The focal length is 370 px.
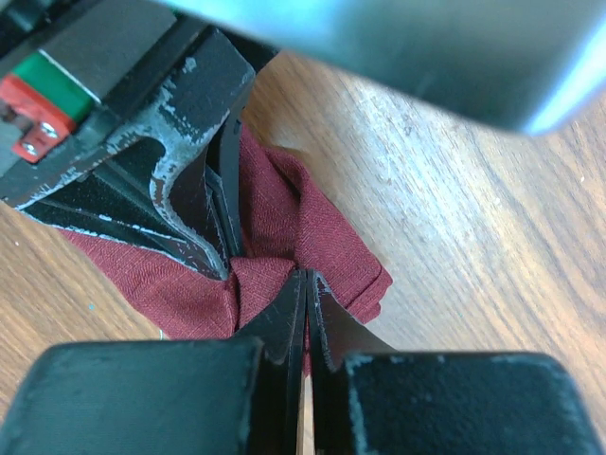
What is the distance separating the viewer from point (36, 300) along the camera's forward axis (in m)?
0.19

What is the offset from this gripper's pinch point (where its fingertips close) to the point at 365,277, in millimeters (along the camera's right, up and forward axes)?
(26, -2, 18)

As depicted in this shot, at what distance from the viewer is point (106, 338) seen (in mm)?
198

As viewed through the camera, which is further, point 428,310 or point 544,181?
point 428,310

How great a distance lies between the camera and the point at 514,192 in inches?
6.60

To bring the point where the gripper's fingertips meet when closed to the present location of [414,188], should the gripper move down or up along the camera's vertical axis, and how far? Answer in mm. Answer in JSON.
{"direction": "up", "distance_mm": 38}

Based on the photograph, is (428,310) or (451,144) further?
(428,310)

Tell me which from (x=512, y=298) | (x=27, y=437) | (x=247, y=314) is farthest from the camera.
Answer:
(x=512, y=298)

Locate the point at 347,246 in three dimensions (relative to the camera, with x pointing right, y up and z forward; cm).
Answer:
(1.6, -0.6, 16.4)

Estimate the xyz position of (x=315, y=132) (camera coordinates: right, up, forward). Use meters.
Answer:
(0.002, 0.044, 0.163)

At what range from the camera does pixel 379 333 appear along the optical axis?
0.19 m

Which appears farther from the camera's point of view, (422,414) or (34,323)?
(34,323)

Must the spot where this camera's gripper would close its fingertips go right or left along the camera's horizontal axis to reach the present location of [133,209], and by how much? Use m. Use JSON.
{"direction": "left", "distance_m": 0.056}

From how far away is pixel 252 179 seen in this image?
0.16 m

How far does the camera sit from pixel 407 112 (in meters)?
0.16

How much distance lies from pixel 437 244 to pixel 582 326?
0.09m

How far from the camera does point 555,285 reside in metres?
0.18

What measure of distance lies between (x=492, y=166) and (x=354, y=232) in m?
0.07

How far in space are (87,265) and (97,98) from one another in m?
0.17

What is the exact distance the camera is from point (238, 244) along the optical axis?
0.504ft

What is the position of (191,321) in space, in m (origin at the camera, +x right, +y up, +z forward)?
(-0.053, -0.039, 0.164)

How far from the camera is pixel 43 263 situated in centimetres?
18.7

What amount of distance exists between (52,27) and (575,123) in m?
0.18

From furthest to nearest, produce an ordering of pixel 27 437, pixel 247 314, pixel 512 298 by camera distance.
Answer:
pixel 512 298, pixel 247 314, pixel 27 437

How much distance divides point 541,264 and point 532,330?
36 millimetres

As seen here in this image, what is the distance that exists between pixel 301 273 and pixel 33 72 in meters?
0.11

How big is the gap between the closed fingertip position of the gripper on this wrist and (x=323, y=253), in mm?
15
